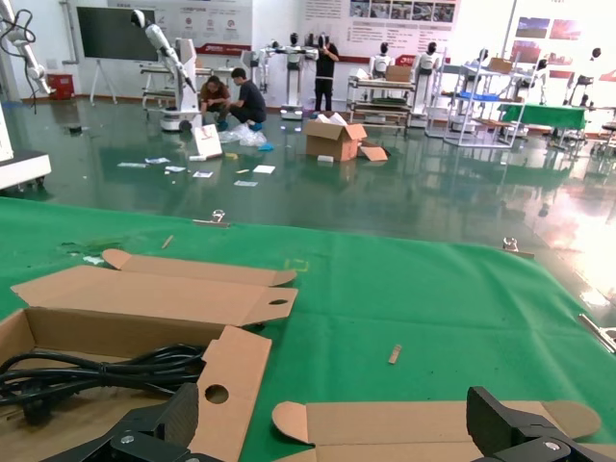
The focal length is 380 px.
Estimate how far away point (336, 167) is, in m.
3.931
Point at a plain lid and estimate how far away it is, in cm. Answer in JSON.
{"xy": [136, 264], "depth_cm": 58.6}
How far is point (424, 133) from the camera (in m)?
5.382
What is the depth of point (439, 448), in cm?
32.9
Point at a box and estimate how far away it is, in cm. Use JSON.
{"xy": [332, 140], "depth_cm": 409.9}
